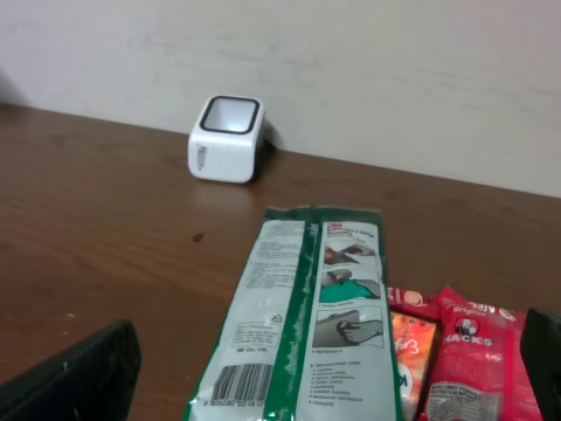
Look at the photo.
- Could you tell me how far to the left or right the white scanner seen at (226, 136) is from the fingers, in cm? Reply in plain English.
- The off-center distance of the white scanner seen at (226, 136) from the gripper centerline is 13.0 cm to the left.
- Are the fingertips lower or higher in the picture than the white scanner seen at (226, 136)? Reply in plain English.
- The fingertips are lower in the picture.
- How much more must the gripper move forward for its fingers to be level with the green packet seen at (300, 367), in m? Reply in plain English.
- The approach-axis offset between the TCP and the green packet seen at (300, 367) is 0.115 m.
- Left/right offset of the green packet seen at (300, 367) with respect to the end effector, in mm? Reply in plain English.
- For the fingers to line up with the green packet seen at (300, 367), the hand should shift 15 mm to the left.
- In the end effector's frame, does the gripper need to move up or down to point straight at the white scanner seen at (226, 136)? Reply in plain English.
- In the end effector's frame, pointing straight at the white scanner seen at (226, 136) requires the gripper to move down.
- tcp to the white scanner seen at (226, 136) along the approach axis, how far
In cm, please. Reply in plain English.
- Depth-wise, along the approach, the white scanner seen at (226, 136) lies in front of the fingers by 42.0 cm.
